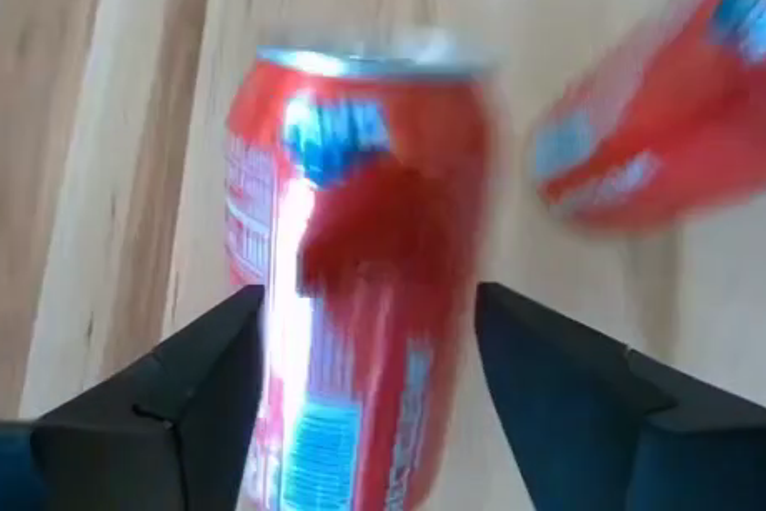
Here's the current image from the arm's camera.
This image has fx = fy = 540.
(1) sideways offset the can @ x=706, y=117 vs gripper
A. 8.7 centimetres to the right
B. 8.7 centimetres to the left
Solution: A.
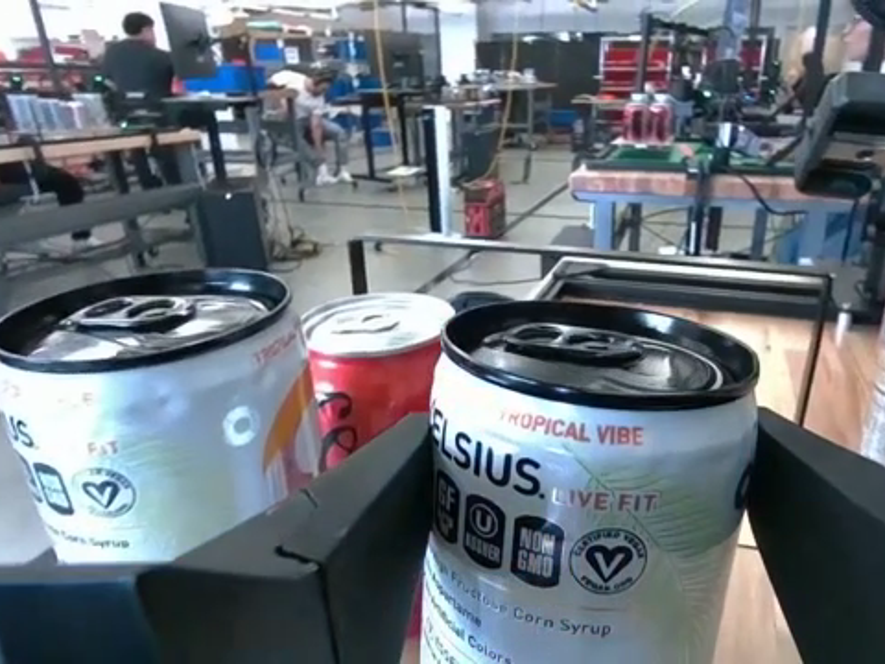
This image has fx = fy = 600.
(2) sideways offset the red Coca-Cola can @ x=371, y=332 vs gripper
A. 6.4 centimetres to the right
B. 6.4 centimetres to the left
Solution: B.
